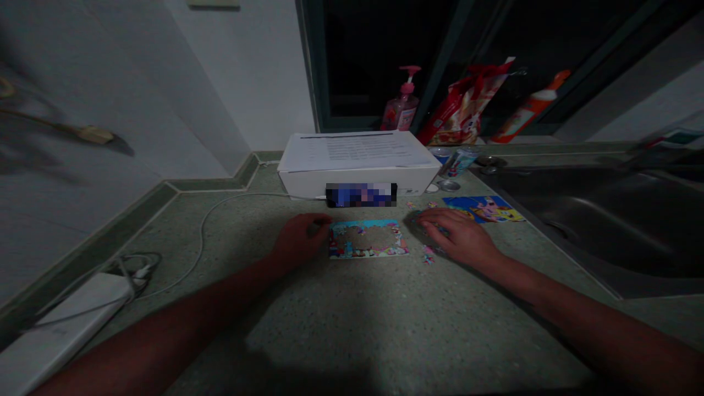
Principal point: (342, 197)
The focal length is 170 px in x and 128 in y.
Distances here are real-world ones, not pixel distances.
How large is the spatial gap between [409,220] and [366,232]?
0.109 m

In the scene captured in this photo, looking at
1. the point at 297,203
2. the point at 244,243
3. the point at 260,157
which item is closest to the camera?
the point at 244,243

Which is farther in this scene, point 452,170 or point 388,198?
point 452,170

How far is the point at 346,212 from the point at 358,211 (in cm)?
2.9

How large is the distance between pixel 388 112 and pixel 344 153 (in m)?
0.248

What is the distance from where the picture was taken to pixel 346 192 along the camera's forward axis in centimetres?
39.7

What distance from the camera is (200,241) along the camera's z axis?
0.354 m

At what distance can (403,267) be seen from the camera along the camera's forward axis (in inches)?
12.06

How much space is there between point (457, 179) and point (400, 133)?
242 millimetres

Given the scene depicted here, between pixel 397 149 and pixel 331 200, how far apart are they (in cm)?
22.4

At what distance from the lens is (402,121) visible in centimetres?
50.3

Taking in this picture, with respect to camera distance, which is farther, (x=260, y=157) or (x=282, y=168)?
(x=260, y=157)

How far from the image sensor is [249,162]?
20.19 inches

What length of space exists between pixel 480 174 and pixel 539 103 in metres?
0.281

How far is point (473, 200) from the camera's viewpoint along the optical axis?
43.7 centimetres

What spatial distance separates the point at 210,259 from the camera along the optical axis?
12.70 inches

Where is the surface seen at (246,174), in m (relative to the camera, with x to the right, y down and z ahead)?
(-0.280, -0.088, 0.497)

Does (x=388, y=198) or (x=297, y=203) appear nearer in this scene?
(x=388, y=198)

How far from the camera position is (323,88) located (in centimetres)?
51.2

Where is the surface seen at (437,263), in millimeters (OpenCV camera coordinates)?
(172, 161, 311)

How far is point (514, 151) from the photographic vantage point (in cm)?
60.1

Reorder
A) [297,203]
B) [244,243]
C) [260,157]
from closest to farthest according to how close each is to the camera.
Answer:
[244,243] < [297,203] < [260,157]

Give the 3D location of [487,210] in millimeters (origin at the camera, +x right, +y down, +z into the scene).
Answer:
(348, 42, 410)
